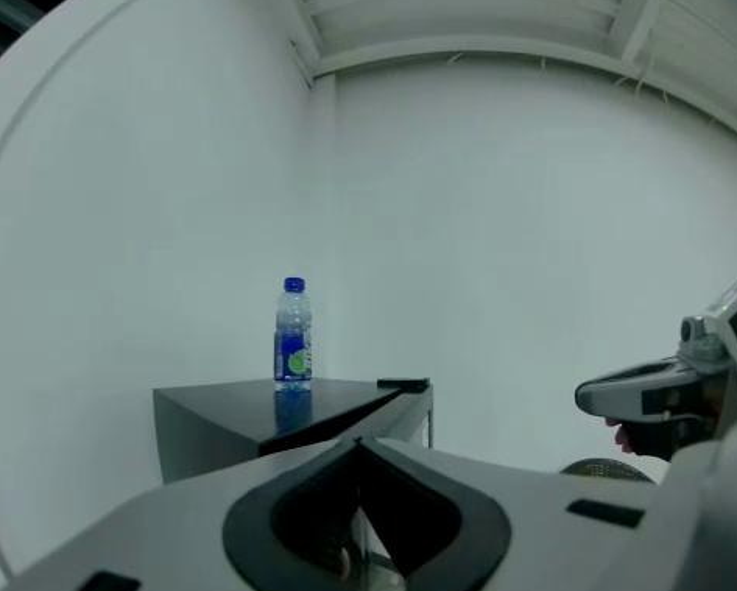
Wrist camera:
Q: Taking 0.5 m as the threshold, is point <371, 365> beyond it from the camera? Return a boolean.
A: true
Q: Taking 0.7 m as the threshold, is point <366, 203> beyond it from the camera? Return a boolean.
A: true
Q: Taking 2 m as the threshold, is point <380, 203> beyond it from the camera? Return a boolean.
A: false
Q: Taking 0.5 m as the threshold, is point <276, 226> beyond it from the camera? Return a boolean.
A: true
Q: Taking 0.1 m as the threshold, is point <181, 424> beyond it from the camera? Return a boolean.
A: true
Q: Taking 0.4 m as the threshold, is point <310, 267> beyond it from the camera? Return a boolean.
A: true
